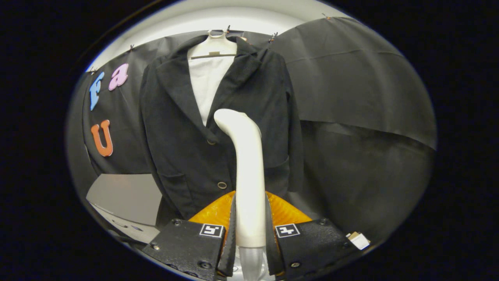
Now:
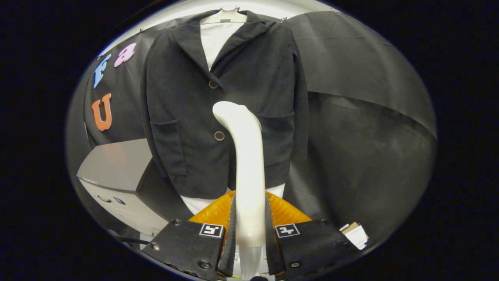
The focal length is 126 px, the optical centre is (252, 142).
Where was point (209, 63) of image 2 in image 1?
[204, 117]
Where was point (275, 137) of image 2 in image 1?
[272, 180]
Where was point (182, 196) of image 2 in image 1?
hidden
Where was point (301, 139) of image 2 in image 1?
[296, 175]
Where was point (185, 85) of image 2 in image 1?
[184, 140]
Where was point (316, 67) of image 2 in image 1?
[309, 93]
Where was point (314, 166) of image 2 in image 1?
[312, 188]
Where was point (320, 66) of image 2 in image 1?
[313, 91]
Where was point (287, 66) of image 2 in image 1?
[281, 109]
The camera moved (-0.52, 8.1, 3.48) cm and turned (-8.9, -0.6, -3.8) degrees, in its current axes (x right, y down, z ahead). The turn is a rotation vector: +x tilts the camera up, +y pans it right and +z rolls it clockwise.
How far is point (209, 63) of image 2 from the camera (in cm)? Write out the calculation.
Match in image 1: (204, 117)
Lens distortion: too large to triangulate
Estimated depth ≈ 19.7 cm
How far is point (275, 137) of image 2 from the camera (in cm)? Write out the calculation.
Match in image 1: (272, 180)
Lens distortion: too large to triangulate
Estimated depth ≈ 29.4 cm
